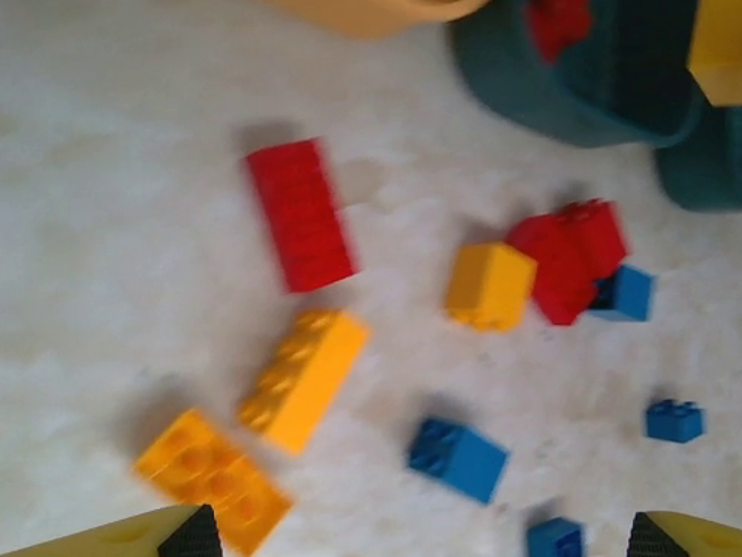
Operator: If someone who confuses left with right were asked to point at the object on the right here, which would they point at, the blue cube brick at (624, 301) or the tiny blue brick at (451, 452)?
Robot: the tiny blue brick
Operator: In the camera's image, would moving the blue cube brick at (624, 301) straight to the left head it toward the yellow-orange brick at (298, 388)?
Robot: yes
Operator: After rotating this photo by 180 degrees, is the tiny blue brick at (451, 452) to the left or right of the yellow-orange brick at (298, 388)?
Robot: left
